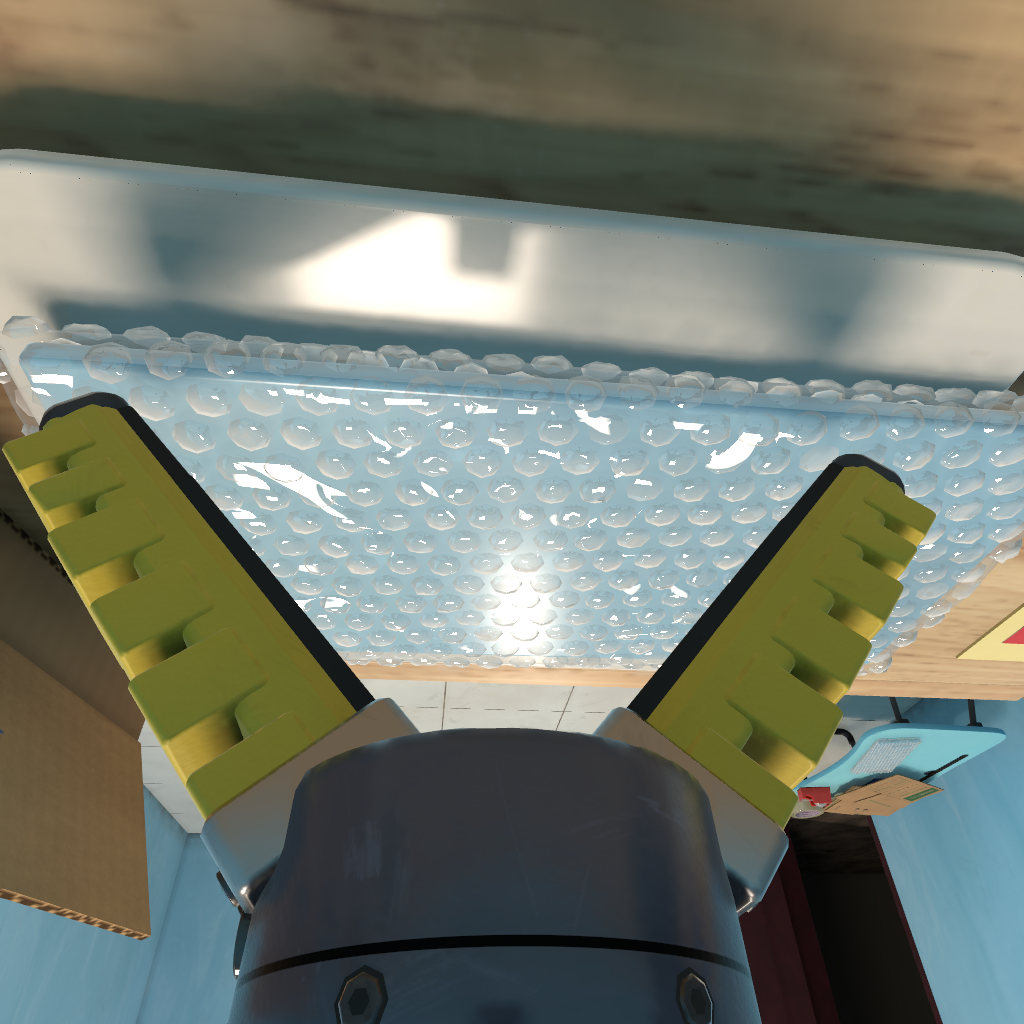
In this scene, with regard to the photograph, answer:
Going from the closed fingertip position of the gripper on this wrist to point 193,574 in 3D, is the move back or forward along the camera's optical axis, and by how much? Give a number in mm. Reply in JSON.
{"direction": "back", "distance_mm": 38}

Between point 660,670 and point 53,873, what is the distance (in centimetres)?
18.8

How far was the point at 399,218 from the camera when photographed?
0.12 metres

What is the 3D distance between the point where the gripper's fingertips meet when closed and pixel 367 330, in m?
0.04

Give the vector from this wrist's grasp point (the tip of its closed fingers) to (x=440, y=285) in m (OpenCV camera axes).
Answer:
(-0.011, -0.035, 0.006)

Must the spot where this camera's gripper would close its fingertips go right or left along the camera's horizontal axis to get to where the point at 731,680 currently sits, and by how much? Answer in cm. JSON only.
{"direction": "right", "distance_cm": 3.1}

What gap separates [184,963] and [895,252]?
3736 millimetres

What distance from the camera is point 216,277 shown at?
0.414 feet

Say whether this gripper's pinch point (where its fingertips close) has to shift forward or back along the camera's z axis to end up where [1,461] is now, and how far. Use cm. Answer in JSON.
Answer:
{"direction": "forward", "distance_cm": 6.5}

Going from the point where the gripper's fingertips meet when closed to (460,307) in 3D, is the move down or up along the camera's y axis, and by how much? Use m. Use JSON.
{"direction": "up", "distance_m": 0.032}

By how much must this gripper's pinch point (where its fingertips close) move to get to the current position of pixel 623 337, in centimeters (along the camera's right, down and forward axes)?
(2.6, -2.8, 1.6)

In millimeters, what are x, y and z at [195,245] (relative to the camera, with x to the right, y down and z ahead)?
(-57, -48, 121)

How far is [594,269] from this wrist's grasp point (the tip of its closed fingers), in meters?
0.04

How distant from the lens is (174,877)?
3092 millimetres

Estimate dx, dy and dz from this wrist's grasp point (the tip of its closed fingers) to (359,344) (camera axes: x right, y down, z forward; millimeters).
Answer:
(-28, -26, 16)

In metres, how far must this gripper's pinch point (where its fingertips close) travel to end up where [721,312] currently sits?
0.06

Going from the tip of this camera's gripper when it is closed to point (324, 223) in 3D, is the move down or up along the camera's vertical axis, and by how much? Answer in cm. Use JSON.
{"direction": "up", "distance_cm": 4.3}

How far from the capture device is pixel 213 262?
0.12 m

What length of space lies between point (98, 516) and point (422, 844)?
0.06m

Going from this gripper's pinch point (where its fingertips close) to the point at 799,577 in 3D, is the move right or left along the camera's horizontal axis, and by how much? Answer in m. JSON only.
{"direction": "right", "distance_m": 0.045}
